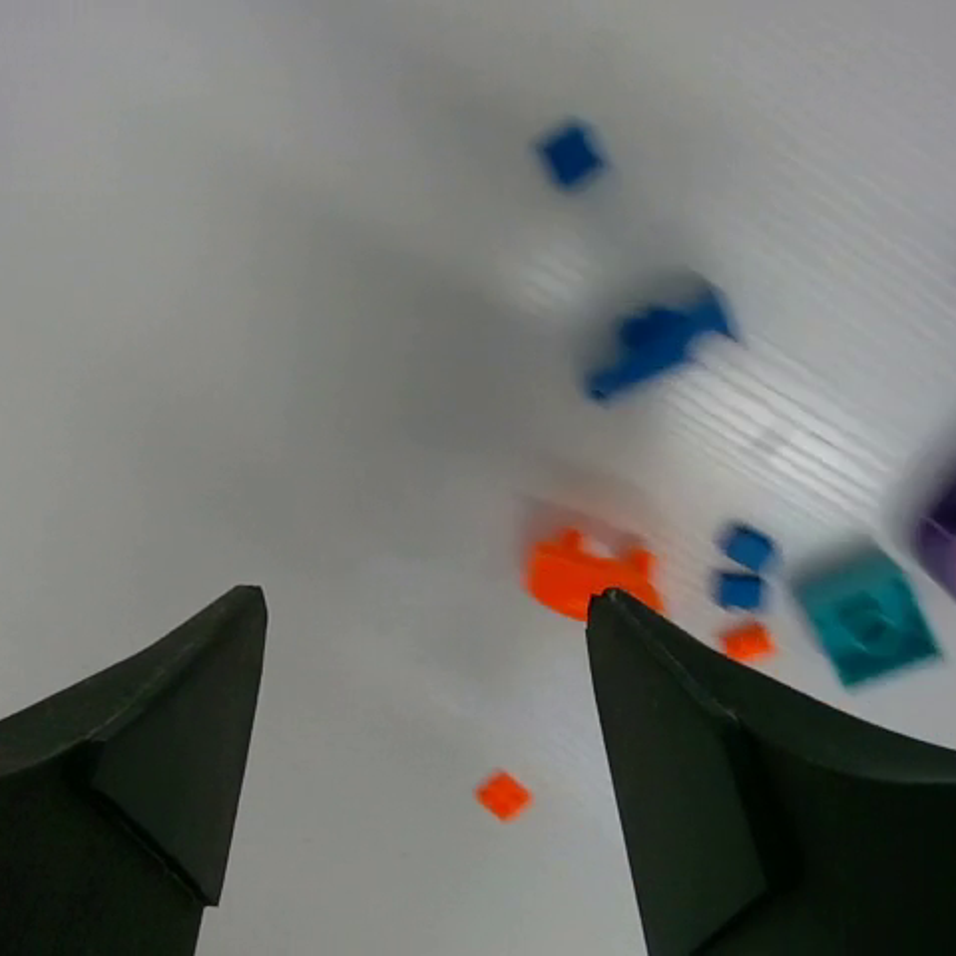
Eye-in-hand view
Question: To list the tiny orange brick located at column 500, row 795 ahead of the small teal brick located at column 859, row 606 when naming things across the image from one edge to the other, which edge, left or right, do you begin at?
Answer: left

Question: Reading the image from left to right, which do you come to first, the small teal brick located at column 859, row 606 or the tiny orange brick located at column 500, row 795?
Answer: the tiny orange brick

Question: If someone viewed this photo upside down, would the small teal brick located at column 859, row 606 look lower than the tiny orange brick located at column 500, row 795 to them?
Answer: yes

